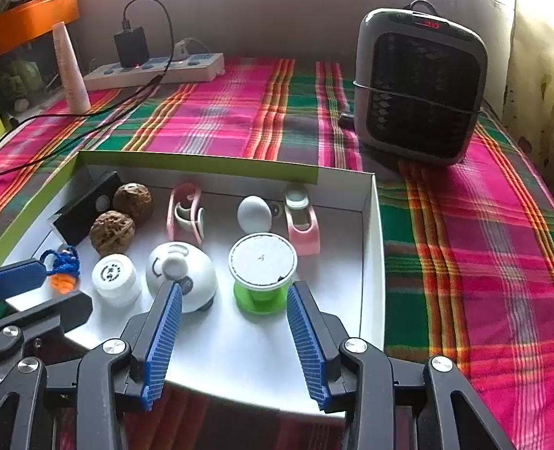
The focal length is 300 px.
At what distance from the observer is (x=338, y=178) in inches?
7.70

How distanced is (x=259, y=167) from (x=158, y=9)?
50.4cm

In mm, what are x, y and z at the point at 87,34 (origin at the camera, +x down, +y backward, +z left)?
(-426, -464, 402)

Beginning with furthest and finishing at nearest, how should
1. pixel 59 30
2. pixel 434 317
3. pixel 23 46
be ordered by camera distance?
1. pixel 23 46
2. pixel 59 30
3. pixel 434 317

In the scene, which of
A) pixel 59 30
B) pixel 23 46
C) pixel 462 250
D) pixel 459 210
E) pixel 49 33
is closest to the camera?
pixel 462 250

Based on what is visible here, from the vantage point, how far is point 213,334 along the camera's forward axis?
152mm

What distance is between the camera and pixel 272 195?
0.215 meters

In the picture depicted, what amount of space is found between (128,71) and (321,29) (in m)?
0.350

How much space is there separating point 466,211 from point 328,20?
0.429 m

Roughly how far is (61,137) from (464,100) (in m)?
0.451

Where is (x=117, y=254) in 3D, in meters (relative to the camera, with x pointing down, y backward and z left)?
(0.018, -0.160, 0.094)

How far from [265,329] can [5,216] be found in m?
0.277

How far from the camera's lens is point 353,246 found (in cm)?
19.3

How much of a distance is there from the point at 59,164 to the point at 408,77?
356 mm

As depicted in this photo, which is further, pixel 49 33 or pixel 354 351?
pixel 49 33

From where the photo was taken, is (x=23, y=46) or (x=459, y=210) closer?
(x=459, y=210)

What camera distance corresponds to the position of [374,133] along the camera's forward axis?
252 mm

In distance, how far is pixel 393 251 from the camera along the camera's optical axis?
0.633 ft

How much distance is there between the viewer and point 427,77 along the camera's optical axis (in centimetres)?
20.0

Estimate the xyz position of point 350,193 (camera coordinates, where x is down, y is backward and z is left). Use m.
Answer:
(-0.021, -0.203, -0.051)

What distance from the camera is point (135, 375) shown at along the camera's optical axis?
0.068 meters

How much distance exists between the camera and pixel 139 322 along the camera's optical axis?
0.287 ft

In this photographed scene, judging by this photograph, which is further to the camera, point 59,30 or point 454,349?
point 59,30
